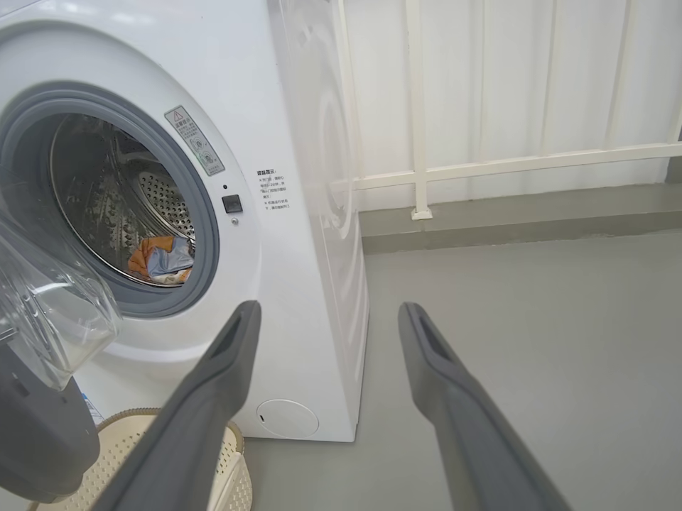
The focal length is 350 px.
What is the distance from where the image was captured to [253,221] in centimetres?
41.3

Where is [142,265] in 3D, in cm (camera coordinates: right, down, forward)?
(-35.8, 1.9, 59.4)

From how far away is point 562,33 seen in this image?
36.98 inches

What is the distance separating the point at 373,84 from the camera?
103.3cm

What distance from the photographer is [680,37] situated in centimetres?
90.9

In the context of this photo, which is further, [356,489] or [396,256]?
[396,256]

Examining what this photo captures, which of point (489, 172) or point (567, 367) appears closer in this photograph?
point (567, 367)

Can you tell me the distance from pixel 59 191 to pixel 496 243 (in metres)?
1.09

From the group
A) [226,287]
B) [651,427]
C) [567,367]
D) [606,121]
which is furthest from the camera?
[606,121]

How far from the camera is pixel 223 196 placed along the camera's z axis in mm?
404

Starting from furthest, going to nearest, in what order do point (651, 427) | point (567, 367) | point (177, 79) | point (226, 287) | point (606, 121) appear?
point (606, 121) → point (567, 367) → point (651, 427) → point (226, 287) → point (177, 79)

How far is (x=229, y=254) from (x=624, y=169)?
1.29 metres

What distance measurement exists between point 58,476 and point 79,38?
0.41 metres

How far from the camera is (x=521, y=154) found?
43.25 inches

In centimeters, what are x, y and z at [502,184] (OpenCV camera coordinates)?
(54.1, -23.8, 119.8)

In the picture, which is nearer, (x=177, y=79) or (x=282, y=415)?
(x=177, y=79)

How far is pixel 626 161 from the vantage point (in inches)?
44.31

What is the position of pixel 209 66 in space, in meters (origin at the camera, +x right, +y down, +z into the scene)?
(-0.128, -0.183, 0.321)

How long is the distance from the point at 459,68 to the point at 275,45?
86.6 cm

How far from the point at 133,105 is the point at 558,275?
0.98 m

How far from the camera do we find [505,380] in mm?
659

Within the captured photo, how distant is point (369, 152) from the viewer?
3.705ft

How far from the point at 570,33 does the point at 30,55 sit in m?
1.19
